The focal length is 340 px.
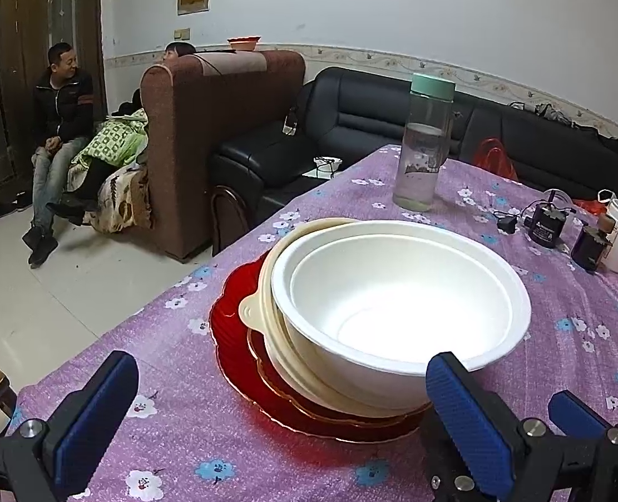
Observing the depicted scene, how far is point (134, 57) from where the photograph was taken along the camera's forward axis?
2.311m

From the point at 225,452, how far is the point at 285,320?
0.103 m

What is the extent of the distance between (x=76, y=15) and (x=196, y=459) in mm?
3391

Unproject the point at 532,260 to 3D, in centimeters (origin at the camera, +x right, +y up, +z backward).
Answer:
(33.2, -1.3, -43.0)

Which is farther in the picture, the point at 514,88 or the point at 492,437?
the point at 514,88

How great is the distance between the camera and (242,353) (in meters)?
0.222

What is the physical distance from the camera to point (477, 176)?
67.5 centimetres

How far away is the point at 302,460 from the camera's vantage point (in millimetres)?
193

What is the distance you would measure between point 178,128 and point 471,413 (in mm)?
1341

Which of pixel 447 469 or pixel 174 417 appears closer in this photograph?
pixel 447 469

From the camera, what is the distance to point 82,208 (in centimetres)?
147.5

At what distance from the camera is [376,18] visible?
1506mm

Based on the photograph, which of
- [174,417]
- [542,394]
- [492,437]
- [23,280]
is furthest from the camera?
[23,280]

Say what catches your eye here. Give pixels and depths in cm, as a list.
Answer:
- purple flowered cloth (227, 479): 17.5 cm

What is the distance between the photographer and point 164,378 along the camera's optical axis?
23.2 cm

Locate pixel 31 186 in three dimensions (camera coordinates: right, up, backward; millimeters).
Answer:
(-2242, 537, -2076)

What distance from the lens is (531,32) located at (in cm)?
117.0

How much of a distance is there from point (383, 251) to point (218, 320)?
132mm
